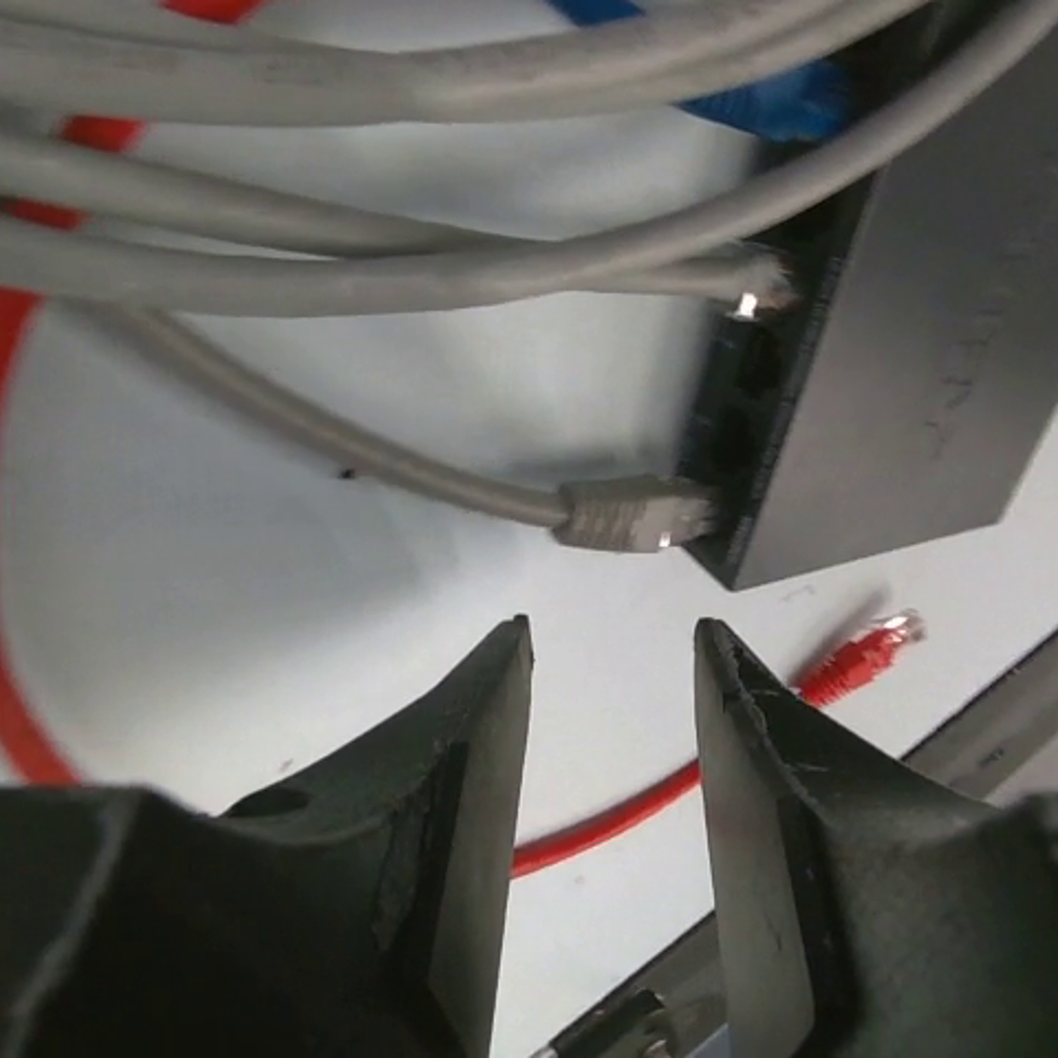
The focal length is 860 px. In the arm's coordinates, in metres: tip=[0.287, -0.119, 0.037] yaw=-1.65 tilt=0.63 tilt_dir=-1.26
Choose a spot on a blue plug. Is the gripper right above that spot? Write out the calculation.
Blue plug: pixel (787, 102)
Going straight down, the gripper lands at: (525, 551)
Gap right in the image ~ 0.039 m
Gap up in the image ~ 0.078 m
Image right, in the arm's axes = (cos(yaw), sin(yaw)) = (cos(-1.65), sin(-1.65)) = (-0.079, -0.997)
Image up, in the arm's axes = (-sin(yaw), cos(yaw)) = (0.997, -0.079)
Move = gap right * image right + gap up * image up = 0.039 * (-0.079, -0.997) + 0.078 * (0.997, -0.079) = (0.075, -0.045) m
New position = tip + move = (0.287, -0.119) + (0.075, -0.045) = (0.362, -0.164) m
Length of the move = sqrt(0.075**2 + (-0.045)**2) = 0.087 m
Lined up (within 0.02 m)? 0.087 >= 0.02, so no
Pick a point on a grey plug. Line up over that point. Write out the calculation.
Grey plug: pixel (633, 519)
Going straight down, the gripper lands at: (525, 551)
Gap right in the image ~ 0.015 m
Gap up in the image ~ 0.011 m
Image right, in the arm's axes = (cos(yaw), sin(yaw)) = (cos(-1.65), sin(-1.65)) = (-0.079, -0.997)
Image up, in the arm's axes = (-sin(yaw), cos(yaw)) = (0.997, -0.079)
Move = gap right * image right + gap up * image up = 0.015 * (-0.079, -0.997) + 0.011 * (0.997, -0.079) = (0.010, -0.016) m
New position = tip + move = (0.287, -0.119) + (0.010, -0.016) = (0.297, -0.135) m
Length of the move = sqrt(0.010**2 + (-0.016)**2) = 0.019 m
Lined up before moving (within 0.02 m)? 0.019 < 0.02, so yes
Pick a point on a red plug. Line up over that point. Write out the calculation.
Red plug: pixel (865, 657)
Going straight down, the gripper lands at: (525, 551)
Gap right in the image ~ 0.106 m
Gap up in the image ~ -0.084 m
Image right, in the arm's axes = (cos(yaw), sin(yaw)) = (cos(-1.65), sin(-1.65)) = (-0.079, -0.997)
Image up, in the arm's axes = (-sin(yaw), cos(yaw)) = (0.997, -0.079)
Move = gap right * image right + gap up * image up = 0.106 * (-0.079, -0.997) + (-0.084) * (0.997, -0.079) = (-0.092, -0.099) m
New position = tip + move = (0.287, -0.119) + (-0.092, -0.099) = (0.195, -0.218) m
Length of the move = sqrt((-0.092)**2 + (-0.099)**2) = 0.135 m
Lined up before moving (within 0.02 m)? 0.135 >= 0.02, so no
